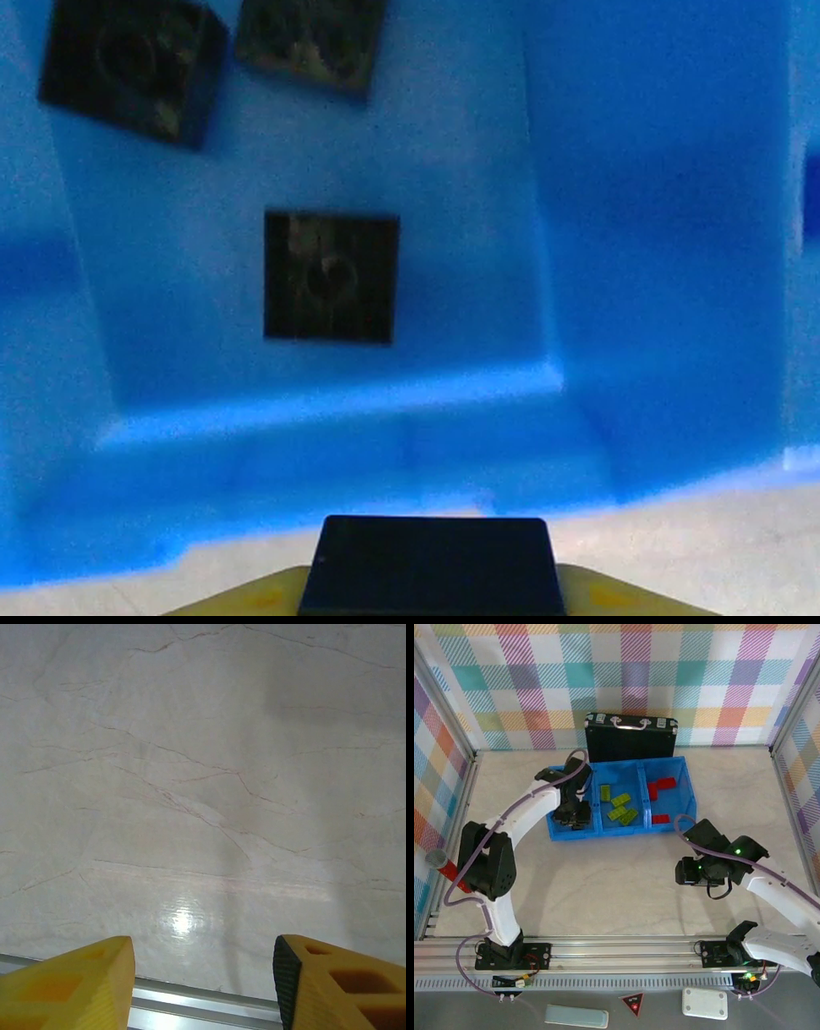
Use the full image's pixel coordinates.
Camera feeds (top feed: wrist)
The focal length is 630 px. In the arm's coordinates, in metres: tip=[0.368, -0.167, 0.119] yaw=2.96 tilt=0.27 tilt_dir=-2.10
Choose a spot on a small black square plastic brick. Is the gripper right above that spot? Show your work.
Small black square plastic brick: pixel (432, 573)
Where the gripper would land: (431, 601)
Error right in the image ~ -0.001 m
Error up in the image ~ 0.012 m
Image right, in the arm's axes = (cos(yaw), sin(yaw)) = (cos(2.96), sin(2.96)) = (-0.984, 0.181)
Image up, in the arm's axes = (-sin(yaw), cos(yaw)) = (-0.181, -0.984)
Move = error right * image right + error up * image up = -0.001 * (-0.984, 0.181) + 0.012 * (-0.181, -0.984) = (-0.001, -0.012) m
Goal = tip + move = (0.368, -0.167) + (-0.001, -0.012) = (0.367, -0.179) m
Length of the move = sqrt((-0.001)**2 + (-0.012)**2) = 0.012 m
Lined up (within 0.02 m)? 0.012 < 0.02, so yes
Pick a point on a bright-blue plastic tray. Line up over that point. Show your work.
Bright-blue plastic tray: pixel (660, 216)
Where the gripper would land: (431, 601)
Error right in the image ~ 0.041 m
Error up in the image ~ 0.055 m
Image right, in the arm's axes = (cos(yaw), sin(yaw)) = (cos(2.96), sin(2.96)) = (-0.984, 0.181)
Image up, in the arm's axes = (-sin(yaw), cos(yaw)) = (-0.181, -0.984)
Move = error right * image right + error up * image up = 0.041 * (-0.984, 0.181) + 0.055 * (-0.181, -0.984) = (-0.050, -0.047) m
Goal = tip + move = (0.368, -0.167) + (-0.050, -0.047) = (0.318, -0.214) m
Length of the move = sqrt((-0.050)**2 + (-0.047)**2) = 0.069 m
Lined up before moving (within 0.02 m)? 0.069 >= 0.02, so no
